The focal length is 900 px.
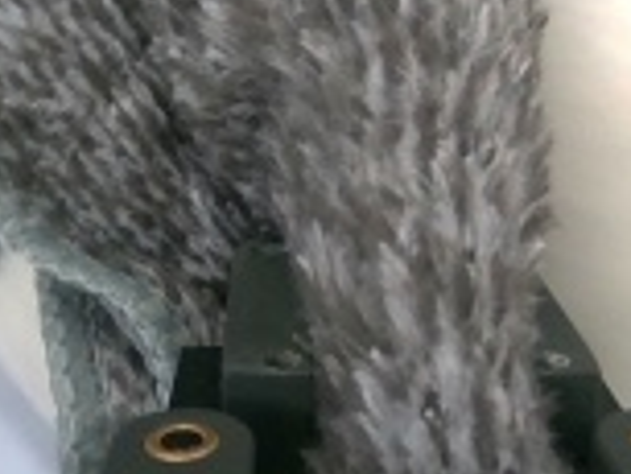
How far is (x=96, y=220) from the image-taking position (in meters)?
0.12

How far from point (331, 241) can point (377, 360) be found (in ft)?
0.04

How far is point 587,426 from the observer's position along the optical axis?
3.19 inches

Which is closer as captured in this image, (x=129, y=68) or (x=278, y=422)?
(x=278, y=422)

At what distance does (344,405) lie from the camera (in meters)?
0.08

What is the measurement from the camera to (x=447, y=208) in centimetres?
8.1

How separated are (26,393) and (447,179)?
20.8cm

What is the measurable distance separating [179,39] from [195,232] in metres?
0.03

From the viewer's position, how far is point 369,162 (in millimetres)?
83

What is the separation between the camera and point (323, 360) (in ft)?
0.26

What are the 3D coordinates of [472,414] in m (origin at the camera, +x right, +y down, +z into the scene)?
(0.013, 0.015, 0.074)

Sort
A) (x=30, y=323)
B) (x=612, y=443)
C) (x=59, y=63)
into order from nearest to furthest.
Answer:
1. (x=612, y=443)
2. (x=59, y=63)
3. (x=30, y=323)

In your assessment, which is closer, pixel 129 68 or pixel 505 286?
pixel 505 286

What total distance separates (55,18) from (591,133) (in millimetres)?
179

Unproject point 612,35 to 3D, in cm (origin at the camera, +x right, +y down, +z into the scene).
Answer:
(8.8, -6.0, 26.8)

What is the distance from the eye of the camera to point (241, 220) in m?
0.11

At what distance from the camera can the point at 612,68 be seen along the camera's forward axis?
262 millimetres

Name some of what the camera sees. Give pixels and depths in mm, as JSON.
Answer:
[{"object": "grey cloth", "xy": [336, 18], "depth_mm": 88}]
